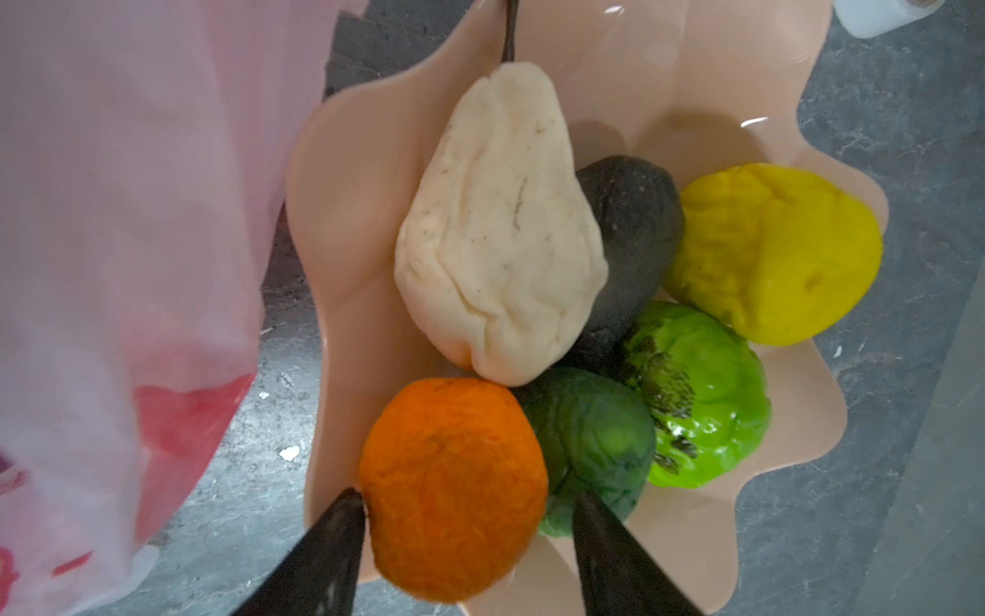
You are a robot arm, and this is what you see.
The side offset from the fingertips to the green avocado seen at column 591, row 443 works out to 4 cm right.
From the hand's current position, the lime-green fruit seen at column 698, row 394 is to the right.
On the wrist cam picture, the lemon seen at column 772, row 250 is away from where the fingers aim, vertically, by 5 cm up.
My fingers reach the dark avocado seen at column 634, row 240 once I move 6 cm right, 5 cm up and 6 cm forward.
Relative to the jaws, the side-to-side position of the lemon seen at column 772, row 250 is 11 cm right.
Per the wrist feed, pointing the jaws at the orange seen at column 453, row 491 needs a move up.
